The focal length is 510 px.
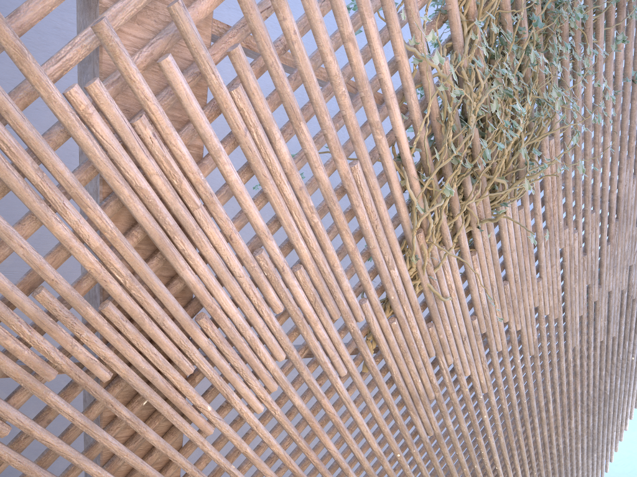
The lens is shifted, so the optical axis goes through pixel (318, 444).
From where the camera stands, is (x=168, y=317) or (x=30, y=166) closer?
(x=30, y=166)

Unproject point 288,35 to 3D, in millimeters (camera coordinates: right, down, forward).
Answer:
(-68, -942, 1179)

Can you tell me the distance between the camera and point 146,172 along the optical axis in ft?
3.61

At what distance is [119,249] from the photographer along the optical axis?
1.12m

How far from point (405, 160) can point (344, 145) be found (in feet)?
0.70

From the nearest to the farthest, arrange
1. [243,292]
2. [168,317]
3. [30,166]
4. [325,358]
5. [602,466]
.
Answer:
[30,166] < [168,317] < [243,292] < [325,358] < [602,466]

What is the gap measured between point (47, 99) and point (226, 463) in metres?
0.98

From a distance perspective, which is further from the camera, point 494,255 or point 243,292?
point 494,255

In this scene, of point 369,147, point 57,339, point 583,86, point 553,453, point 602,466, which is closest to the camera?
point 57,339

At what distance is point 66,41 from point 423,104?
156cm

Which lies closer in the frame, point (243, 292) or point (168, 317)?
point (168, 317)

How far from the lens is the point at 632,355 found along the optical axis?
13.1ft

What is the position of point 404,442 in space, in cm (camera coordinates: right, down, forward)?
(40, -1, 239)

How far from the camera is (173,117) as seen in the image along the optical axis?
45.9 inches

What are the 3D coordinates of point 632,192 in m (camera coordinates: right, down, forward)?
(1.68, -1.34, 2.73)

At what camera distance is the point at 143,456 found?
1.49 meters

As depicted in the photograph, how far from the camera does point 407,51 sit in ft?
4.85

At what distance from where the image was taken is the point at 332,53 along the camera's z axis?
1258mm

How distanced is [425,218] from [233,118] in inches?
31.3

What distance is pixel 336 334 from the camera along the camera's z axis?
1.68 m

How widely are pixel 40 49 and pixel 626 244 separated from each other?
3.06 m

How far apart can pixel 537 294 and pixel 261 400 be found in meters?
1.63

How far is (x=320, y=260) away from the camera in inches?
59.4
